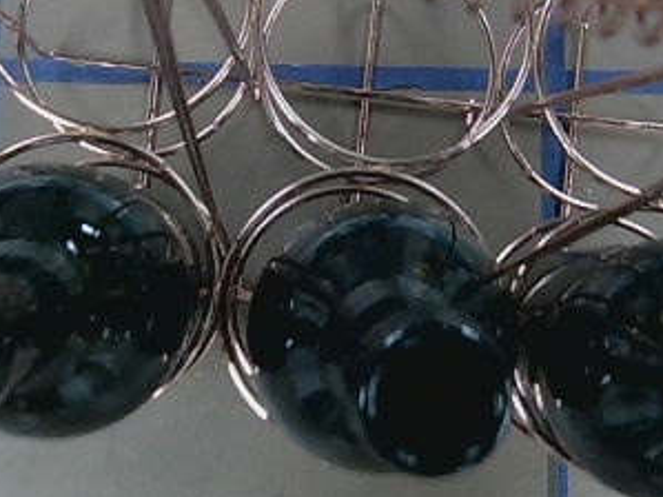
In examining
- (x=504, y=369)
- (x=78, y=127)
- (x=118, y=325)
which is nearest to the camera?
(x=504, y=369)

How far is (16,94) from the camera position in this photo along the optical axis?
413 mm

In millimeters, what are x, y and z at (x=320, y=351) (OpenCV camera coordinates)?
(-3, 24, 238)

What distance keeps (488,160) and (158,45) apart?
14.4cm

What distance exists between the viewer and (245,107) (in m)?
0.42

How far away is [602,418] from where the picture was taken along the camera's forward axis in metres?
0.26

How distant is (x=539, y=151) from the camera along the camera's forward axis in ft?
1.39

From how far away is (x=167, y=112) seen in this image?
0.42 m

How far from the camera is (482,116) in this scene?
1.366 ft

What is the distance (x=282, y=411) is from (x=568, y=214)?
0.20 meters

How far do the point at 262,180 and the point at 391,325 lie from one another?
23.8 cm

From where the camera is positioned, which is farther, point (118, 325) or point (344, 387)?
point (118, 325)

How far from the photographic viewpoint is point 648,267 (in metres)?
0.27

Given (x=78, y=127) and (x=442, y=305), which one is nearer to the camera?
(x=442, y=305)

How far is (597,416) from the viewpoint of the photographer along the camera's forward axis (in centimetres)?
26.3

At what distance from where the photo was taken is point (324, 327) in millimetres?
237

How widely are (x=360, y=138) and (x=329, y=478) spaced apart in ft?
0.46

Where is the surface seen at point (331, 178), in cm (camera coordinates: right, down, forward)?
(0.0, -2.8, 41.4)

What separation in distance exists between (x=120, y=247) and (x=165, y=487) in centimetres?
19.1

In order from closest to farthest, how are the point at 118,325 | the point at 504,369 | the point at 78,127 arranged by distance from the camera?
the point at 504,369 < the point at 118,325 < the point at 78,127

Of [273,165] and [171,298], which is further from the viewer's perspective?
[273,165]

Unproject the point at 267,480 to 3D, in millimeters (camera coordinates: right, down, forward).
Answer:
(-26, 94, 415)

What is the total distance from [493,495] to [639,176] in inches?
5.70
